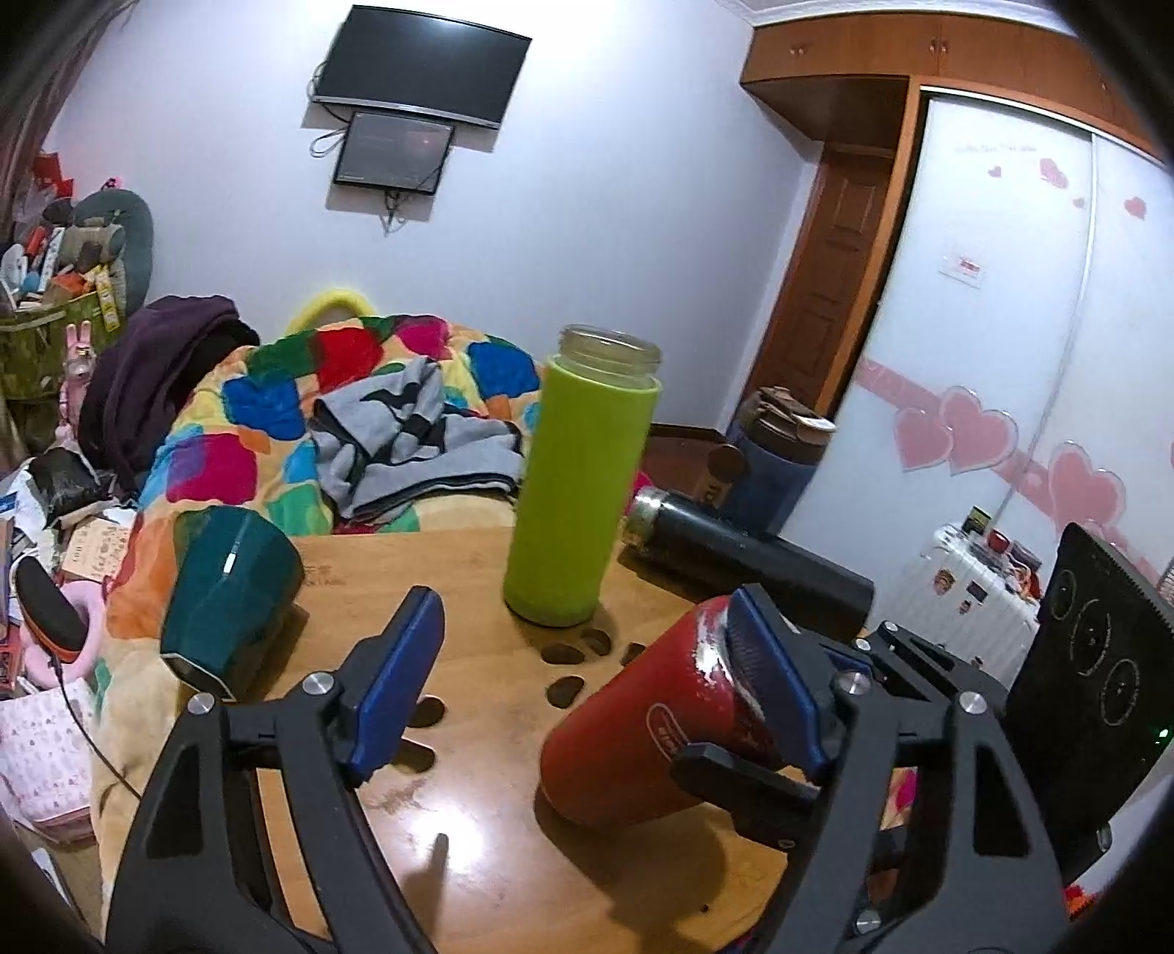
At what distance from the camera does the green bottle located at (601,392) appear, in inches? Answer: 8.4 inches
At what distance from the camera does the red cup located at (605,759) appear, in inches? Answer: 5.1 inches
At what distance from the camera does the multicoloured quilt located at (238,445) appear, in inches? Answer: 20.0 inches
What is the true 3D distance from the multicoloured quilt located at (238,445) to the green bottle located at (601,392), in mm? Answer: 586 millimeters
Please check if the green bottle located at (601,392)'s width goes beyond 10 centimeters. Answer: No
